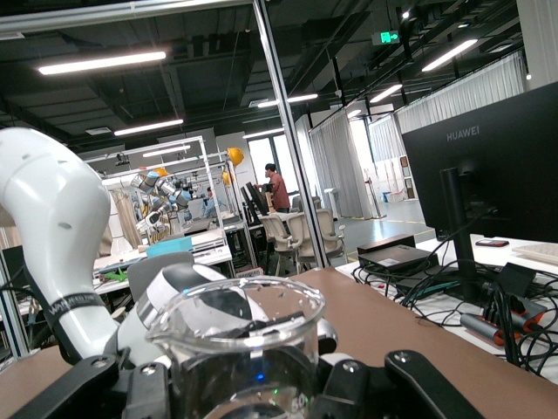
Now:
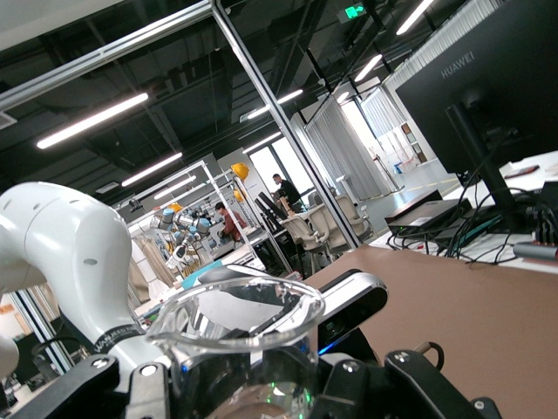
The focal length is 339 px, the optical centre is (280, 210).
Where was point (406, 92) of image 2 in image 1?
[411, 141]
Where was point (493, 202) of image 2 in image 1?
[456, 268]
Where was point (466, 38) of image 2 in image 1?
[478, 113]
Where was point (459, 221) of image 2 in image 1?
[422, 274]
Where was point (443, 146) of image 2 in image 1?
[429, 200]
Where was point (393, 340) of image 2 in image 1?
hidden
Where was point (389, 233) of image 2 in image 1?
[357, 263]
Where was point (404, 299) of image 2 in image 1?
[351, 334]
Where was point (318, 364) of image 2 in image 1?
on the gripper
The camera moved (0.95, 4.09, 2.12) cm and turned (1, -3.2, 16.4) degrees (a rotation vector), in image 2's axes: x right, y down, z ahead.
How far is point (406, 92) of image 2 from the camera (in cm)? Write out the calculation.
Match in image 1: (411, 141)
Lens distortion: small
With the camera's turn undone = (411, 141) rotated by (-1, 3.2, -16.4) degrees = (408, 108)
Shift in y = 108 - 92 = 16 px
Pixels from centre = 108 - 210 = -102 px
Depth = (focal length * move down - pixels from centre * move ahead) / shift = (339 * 4.09 - (-102) * 2.12) / 16 = (1386.51 - (-216.24)) / 16 = 1602.75 / 16 = 100.2 cm
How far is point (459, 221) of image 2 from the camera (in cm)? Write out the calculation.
Match in image 1: (422, 274)
Lens distortion: small
With the camera's turn undone = (422, 274) rotated by (-1, 3.2, -16.4) degrees = (459, 235)
Shift in y = 235 - 221 = 14 px
Pixels from centre = 235 - 210 = 25 px
Depth = (focal length * move down - pixels from centre * move ahead) / shift = (339 * 4.09 - 25 * 2.12) / 14 = (1386.51 - 53) / 14 = 1333.51 / 14 = 95.3 cm
